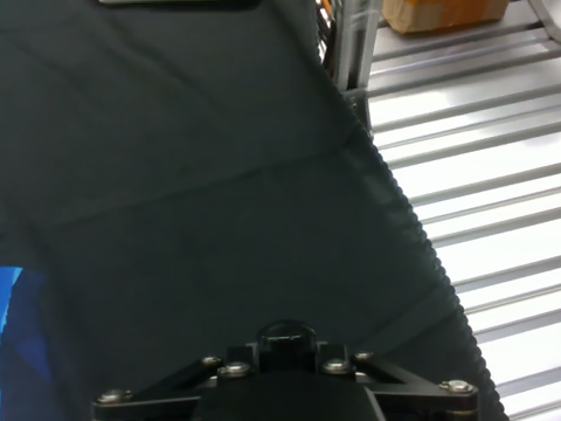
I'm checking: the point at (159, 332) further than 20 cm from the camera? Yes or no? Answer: Yes
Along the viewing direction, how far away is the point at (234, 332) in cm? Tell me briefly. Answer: About 40.3 cm.
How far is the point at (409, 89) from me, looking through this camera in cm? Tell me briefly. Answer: Its depth is about 50.0 cm.
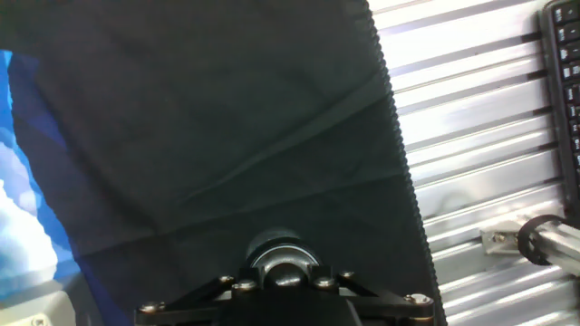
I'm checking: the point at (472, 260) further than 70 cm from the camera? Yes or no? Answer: No
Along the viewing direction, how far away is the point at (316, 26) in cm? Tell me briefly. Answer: About 40.2 cm.
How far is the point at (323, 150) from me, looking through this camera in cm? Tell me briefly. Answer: Its depth is about 41.6 cm.
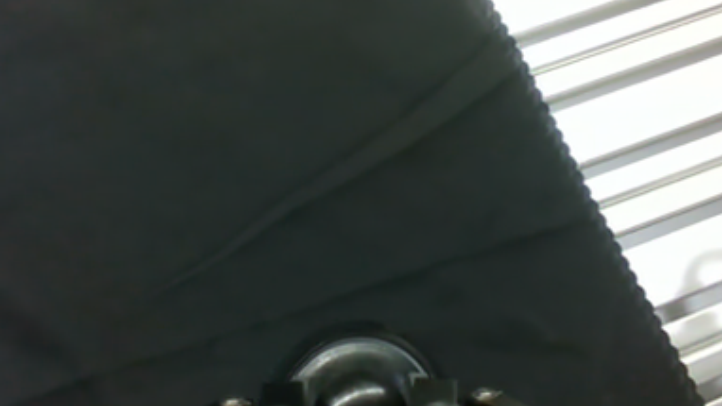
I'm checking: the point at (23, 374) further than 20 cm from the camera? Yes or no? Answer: Yes
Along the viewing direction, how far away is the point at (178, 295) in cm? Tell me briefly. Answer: About 40.7 cm.
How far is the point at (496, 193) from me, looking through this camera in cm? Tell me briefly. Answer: Its depth is about 43.0 cm.
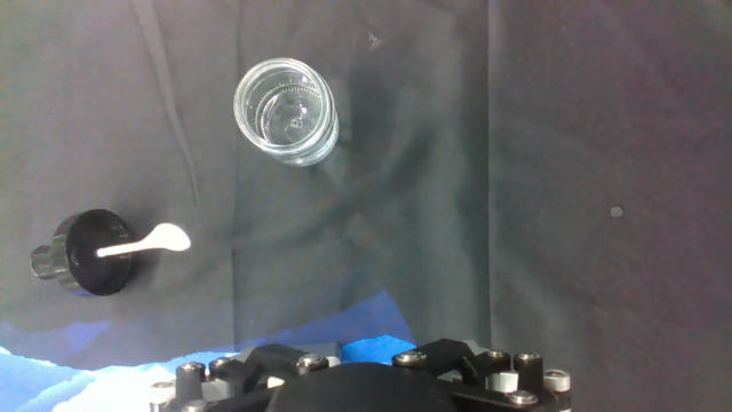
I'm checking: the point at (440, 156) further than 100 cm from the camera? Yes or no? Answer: No
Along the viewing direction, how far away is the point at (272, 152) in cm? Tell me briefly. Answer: About 33.5 cm.
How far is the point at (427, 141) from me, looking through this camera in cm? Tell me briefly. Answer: Its depth is about 42.7 cm.
